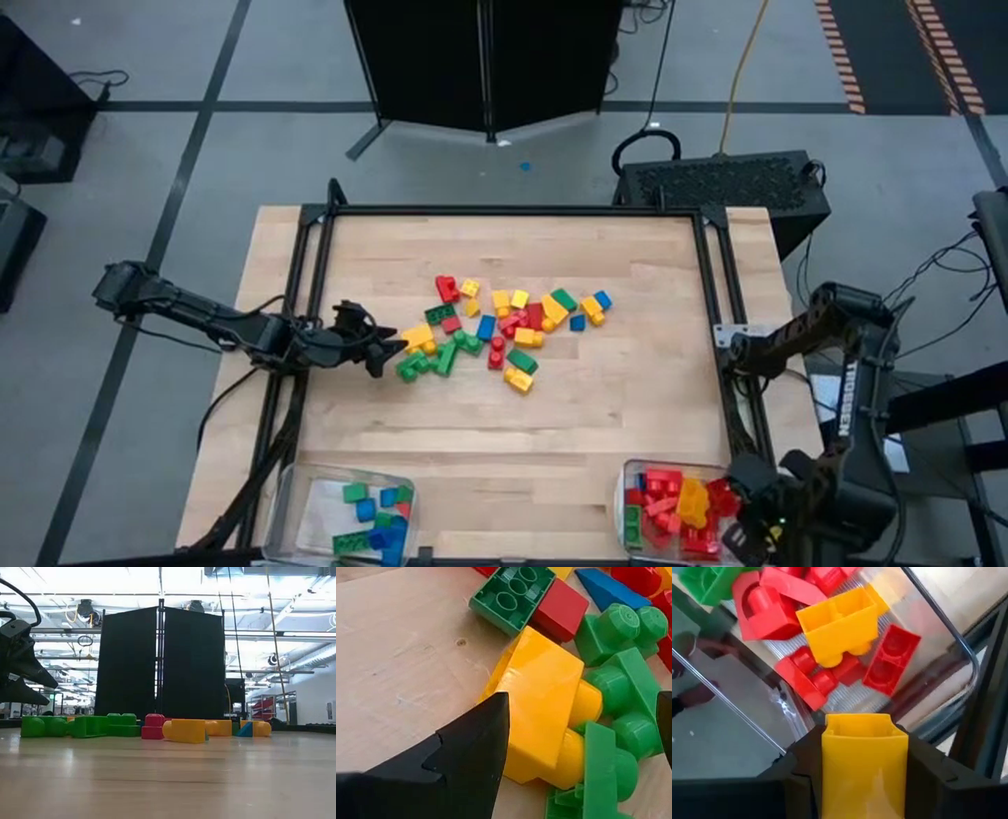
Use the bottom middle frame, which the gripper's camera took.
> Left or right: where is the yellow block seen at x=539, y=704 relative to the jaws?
left
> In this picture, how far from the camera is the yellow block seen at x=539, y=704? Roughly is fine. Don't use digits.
six inches
